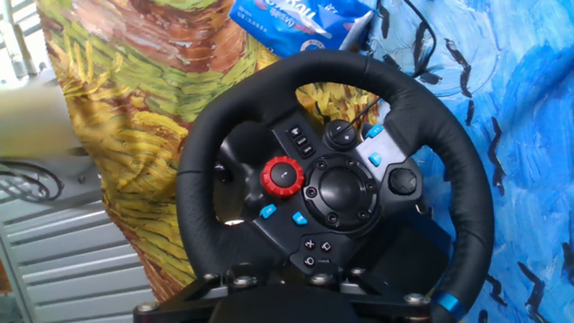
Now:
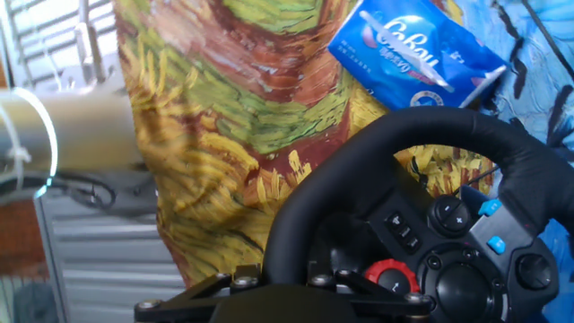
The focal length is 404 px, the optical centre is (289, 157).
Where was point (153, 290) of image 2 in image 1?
[113, 272]
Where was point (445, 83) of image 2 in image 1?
[323, 31]
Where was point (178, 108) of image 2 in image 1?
[107, 92]
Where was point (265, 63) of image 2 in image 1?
[180, 38]
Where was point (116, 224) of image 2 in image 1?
[66, 215]
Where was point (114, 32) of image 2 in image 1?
[40, 30]
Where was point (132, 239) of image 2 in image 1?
[83, 226]
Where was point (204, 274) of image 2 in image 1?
[156, 246]
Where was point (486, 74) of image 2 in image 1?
[355, 20]
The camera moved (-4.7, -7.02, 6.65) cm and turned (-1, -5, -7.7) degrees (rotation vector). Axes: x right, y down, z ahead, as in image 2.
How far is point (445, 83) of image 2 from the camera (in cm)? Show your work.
In image 1: (323, 31)
Lens distortion: small
With the camera's turn undone = (323, 31) rotated by (1, 5, 7.7) degrees = (377, 30)
Parallax in x = 377 - 445 = -68 px
Pixels from centre = 377 - 289 = 88 px
Depth = (focal length · move right - pixels from centre · move ahead) / parallax = (404 · (-4.7) - 88 · 6.65) / (-68) = (-1898.8 - 585.2) / (-68) = -2484 / (-68) = 36.5 cm
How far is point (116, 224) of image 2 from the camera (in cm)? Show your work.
In image 1: (66, 215)
Lens distortion: small
With the camera's turn undone = (66, 215) rotated by (1, 5, 7.7) degrees = (105, 179)
Parallax in y = 179 - 224 = -45 px
Pixels from centre = 179 - 157 = 22 px
Depth = (focal length · move down - pixels from centre · move ahead) / parallax = (404 · (-7.02) - 22 · 6.65) / (-45) = (-2836.08 - 146.3) / (-45) = -2982.38 / (-45) = 66.3 cm
